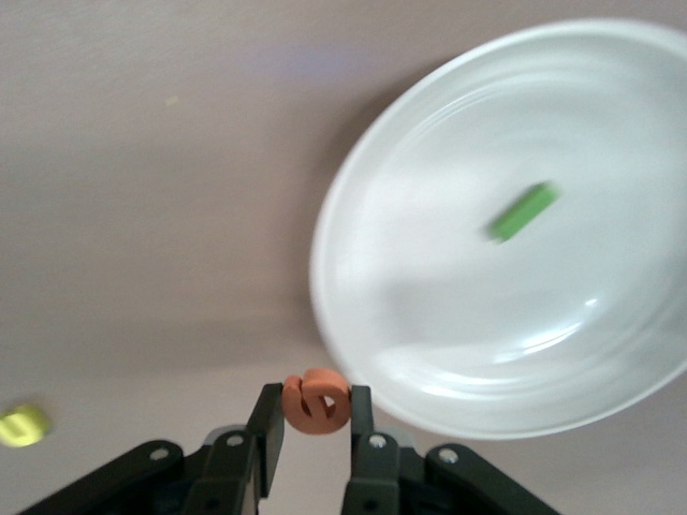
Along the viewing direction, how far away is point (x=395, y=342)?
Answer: Estimated at 0.220 meters.
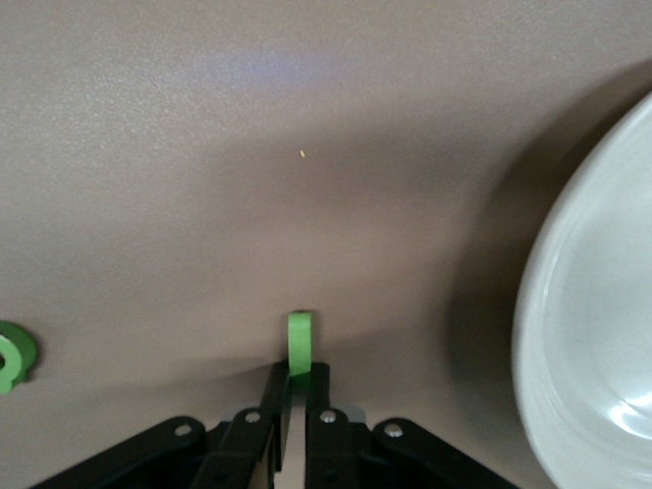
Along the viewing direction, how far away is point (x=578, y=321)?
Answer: Estimated at 0.149 meters.
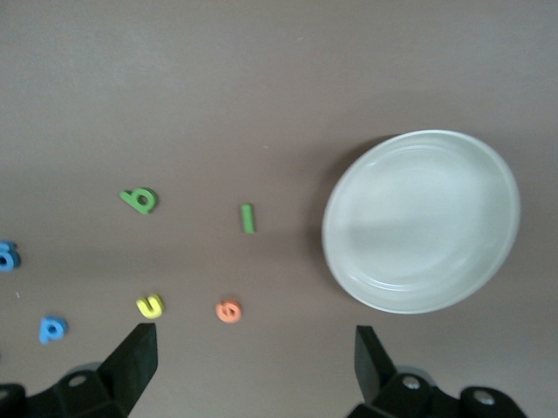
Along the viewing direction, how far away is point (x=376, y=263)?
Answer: Estimated at 0.375 meters.
